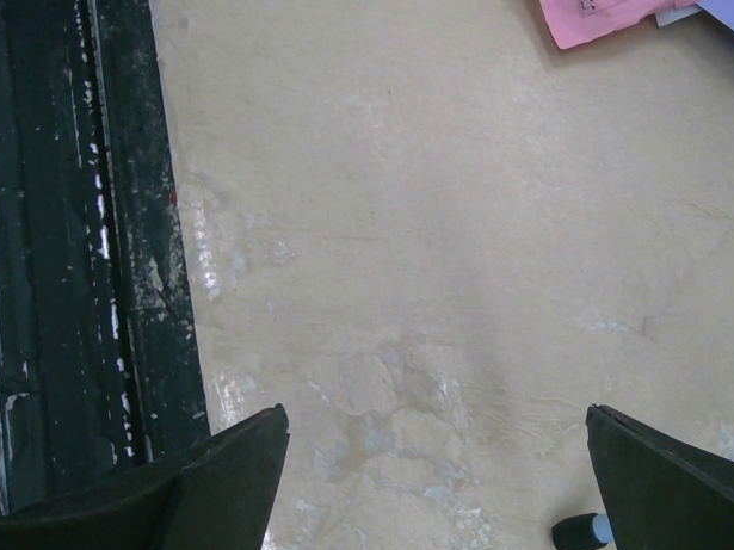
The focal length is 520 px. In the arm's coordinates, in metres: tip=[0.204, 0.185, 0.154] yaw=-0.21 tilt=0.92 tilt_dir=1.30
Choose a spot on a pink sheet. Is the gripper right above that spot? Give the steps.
Pink sheet: at (574, 30)
Where the gripper would land: (418, 403)
Gap right in the picture ≈ 0.096 m
Gap up in the picture ≈ 0.225 m
Picture right, in the arm's axes = (cos(yaw), sin(yaw)) = (cos(-0.21), sin(-0.21)) = (0.978, -0.208)
Picture up, in the arm's axes = (-sin(yaw), cos(yaw)) = (0.208, 0.978)
Move = gap right × picture right + gap up × picture up = 0.096 × (0.978, -0.208) + 0.225 × (0.208, 0.978) = (0.141, 0.200) m
Target = tip + move = (0.204, 0.185) + (0.141, 0.200) = (0.345, 0.385) m
Length of the move = √(0.141² + 0.200²) = 0.245 m
Lined up (within 0.02 m)? 0.245 ≥ 0.02, so no
